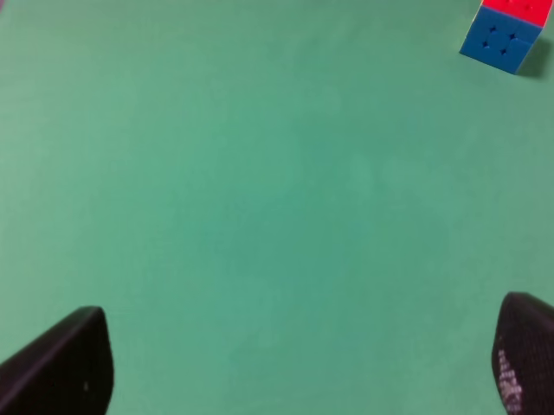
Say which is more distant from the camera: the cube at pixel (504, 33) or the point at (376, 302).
The cube at pixel (504, 33)
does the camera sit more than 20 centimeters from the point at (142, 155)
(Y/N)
Y
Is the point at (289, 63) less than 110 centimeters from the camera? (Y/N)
Y
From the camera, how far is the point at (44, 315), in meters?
0.351 meters
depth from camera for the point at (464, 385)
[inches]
13.6 inches
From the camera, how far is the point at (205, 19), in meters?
0.500 meters
